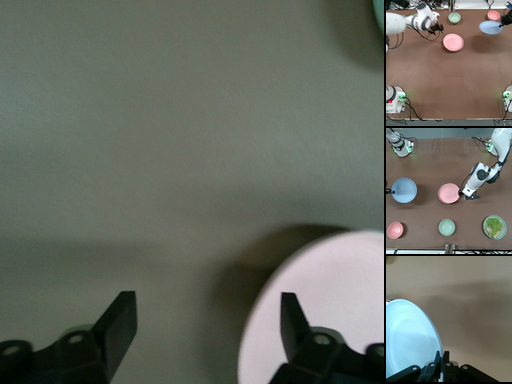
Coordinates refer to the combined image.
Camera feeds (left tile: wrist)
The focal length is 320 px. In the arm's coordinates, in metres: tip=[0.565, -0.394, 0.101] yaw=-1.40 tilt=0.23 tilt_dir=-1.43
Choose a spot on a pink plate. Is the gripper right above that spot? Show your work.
Pink plate: pixel (355, 299)
Where the gripper would land: (187, 262)
Offset right in the image: about 0.147 m
Offset up in the image: about -0.043 m
Image right, in the arm's axes = (cos(yaw), sin(yaw)) = (cos(-1.40), sin(-1.40)) = (0.170, -0.985)
Image up, in the arm's axes = (-sin(yaw), cos(yaw)) = (0.985, 0.170)
Move = offset right * image right + offset up * image up = 0.147 * (0.170, -0.985) + (-0.043) * (0.985, 0.170) = (-0.017, -0.152) m
New position = tip + move = (0.565, -0.394) + (-0.017, -0.152) = (0.548, -0.546) m
Length of the move = sqrt((-0.017)^2 + (-0.152)^2) = 0.153 m
Lined up (within 0.02 m)? 0.153 >= 0.02, so no
